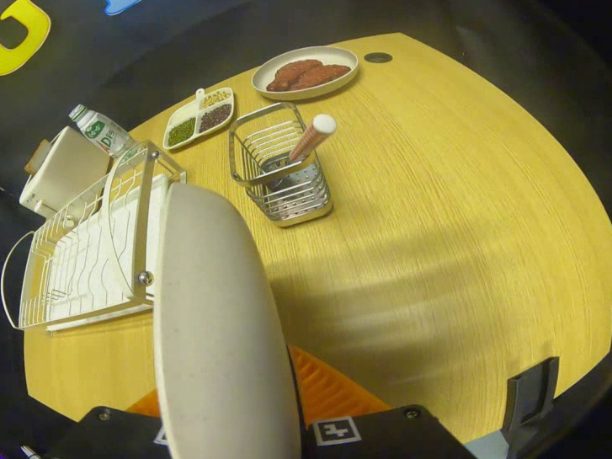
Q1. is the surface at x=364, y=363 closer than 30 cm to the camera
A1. yes

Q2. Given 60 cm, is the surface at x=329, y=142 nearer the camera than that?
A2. yes

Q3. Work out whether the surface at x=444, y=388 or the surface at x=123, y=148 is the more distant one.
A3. the surface at x=123, y=148

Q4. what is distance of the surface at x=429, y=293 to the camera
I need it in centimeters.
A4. about 22.5 cm

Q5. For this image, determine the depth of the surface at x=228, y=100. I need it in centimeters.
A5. about 45.9 cm

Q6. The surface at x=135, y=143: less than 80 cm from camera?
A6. yes

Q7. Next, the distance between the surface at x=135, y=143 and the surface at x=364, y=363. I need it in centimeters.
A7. about 58.2 cm

